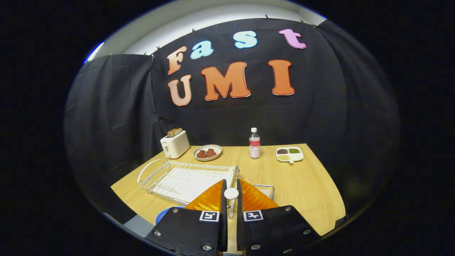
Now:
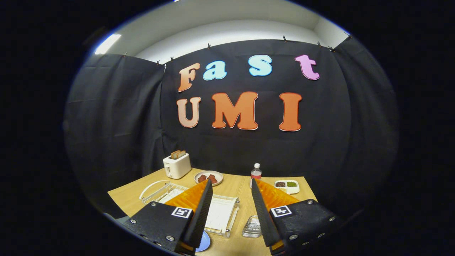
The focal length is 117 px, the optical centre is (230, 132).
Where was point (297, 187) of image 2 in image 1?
[300, 154]
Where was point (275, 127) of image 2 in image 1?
[268, 92]
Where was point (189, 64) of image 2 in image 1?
[176, 49]
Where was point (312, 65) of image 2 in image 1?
[297, 37]
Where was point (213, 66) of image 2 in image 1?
[199, 46]
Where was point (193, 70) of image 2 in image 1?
[180, 53]
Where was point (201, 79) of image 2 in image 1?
[188, 59]
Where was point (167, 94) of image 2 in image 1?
[158, 80]
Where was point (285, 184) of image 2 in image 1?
[287, 151]
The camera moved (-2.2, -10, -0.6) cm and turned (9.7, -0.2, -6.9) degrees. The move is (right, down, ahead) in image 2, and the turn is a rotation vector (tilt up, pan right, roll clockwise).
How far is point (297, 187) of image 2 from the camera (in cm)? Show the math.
Match in image 1: (300, 154)
Lens distortion: too large to triangulate
Depth by eye ≈ 51.9 cm
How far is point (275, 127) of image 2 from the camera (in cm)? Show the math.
Match in image 1: (268, 92)
Lens distortion: too large to triangulate
Depth by eye ≈ 72.0 cm
